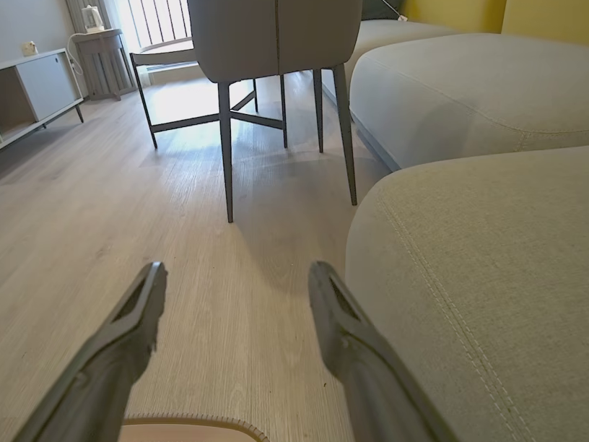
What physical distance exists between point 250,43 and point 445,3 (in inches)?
63.39

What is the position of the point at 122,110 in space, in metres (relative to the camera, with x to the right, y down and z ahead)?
(-1.425, -0.925, 2.763)

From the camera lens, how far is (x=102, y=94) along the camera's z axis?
332.6 centimetres

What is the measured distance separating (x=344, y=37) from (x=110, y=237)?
0.910 m

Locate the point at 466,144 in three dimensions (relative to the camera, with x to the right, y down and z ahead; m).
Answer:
(0.333, -0.151, 0.758)

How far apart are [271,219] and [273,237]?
9.9 cm

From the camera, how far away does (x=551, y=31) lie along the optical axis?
139.1cm

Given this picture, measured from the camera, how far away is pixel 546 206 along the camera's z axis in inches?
15.07

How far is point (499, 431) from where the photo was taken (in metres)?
0.258

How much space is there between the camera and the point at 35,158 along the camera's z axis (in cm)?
193.1

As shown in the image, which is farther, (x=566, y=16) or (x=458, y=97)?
(x=566, y=16)

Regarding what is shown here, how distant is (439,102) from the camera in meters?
0.879

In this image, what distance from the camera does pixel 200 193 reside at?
4.282 ft

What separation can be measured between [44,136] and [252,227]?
2204 millimetres

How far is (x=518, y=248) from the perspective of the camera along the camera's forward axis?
1.128 ft

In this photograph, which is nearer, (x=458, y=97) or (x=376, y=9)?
(x=458, y=97)

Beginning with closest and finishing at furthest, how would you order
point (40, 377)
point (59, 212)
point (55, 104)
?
1. point (40, 377)
2. point (59, 212)
3. point (55, 104)

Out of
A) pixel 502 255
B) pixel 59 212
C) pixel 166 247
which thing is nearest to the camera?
pixel 502 255

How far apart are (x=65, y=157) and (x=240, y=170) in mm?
1184

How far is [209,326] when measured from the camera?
2.467 feet

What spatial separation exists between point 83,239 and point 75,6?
3182 millimetres

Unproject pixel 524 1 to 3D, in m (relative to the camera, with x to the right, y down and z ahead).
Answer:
(0.898, -0.865, 1.516)

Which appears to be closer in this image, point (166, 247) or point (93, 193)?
point (166, 247)
